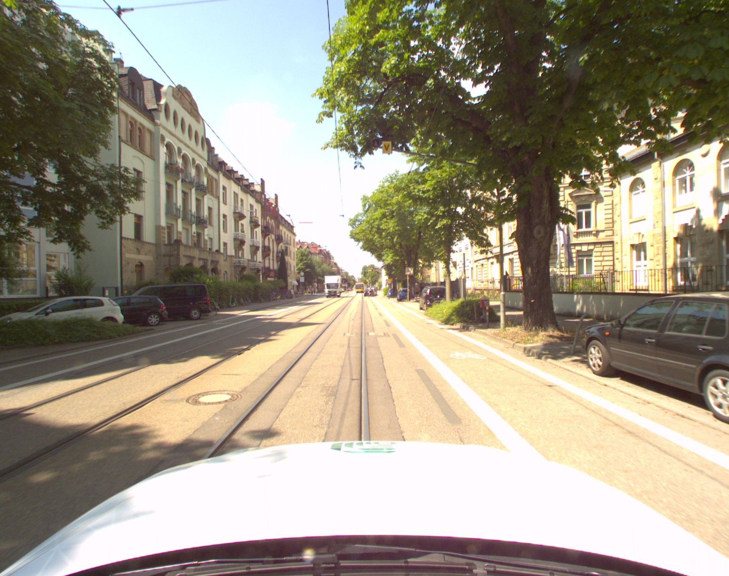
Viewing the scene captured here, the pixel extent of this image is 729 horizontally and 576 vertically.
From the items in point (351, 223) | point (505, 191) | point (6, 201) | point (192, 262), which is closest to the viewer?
point (505, 191)

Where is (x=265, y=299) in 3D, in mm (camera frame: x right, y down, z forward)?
(-11397, 1299, 46227)

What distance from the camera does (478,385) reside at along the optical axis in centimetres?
645

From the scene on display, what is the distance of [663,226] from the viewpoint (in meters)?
20.2

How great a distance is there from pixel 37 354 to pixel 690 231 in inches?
987

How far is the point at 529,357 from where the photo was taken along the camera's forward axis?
9254 millimetres

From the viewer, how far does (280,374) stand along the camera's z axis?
24.0 feet

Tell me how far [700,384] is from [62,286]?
2692 cm

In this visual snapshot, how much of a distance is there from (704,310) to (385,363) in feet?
16.5

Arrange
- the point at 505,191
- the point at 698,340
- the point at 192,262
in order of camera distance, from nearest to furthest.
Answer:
1. the point at 698,340
2. the point at 505,191
3. the point at 192,262

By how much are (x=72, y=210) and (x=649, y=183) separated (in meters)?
26.3

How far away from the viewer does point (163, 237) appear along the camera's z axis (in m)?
34.0

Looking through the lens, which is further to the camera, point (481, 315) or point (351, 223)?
point (351, 223)

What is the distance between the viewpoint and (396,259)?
49.3m

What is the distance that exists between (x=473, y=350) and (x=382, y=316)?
11.9 meters

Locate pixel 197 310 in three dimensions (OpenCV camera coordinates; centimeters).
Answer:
(-926, 123, 2235)

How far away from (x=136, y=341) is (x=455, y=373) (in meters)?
10.8

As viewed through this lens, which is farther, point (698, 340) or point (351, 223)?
point (351, 223)

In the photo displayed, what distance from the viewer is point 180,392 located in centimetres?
616

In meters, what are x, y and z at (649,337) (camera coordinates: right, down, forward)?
(4.03, 0.69, 5.86)

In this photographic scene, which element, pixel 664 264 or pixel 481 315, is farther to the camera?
pixel 664 264

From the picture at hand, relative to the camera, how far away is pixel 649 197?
21.3 metres

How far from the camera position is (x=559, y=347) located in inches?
380
